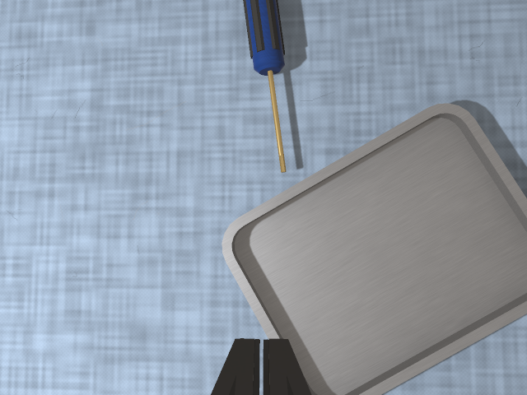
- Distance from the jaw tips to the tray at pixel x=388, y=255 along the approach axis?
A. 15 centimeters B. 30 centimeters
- A.
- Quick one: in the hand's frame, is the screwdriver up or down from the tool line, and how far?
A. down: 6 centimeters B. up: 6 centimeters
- B.
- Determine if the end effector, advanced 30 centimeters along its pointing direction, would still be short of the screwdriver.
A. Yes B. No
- B.
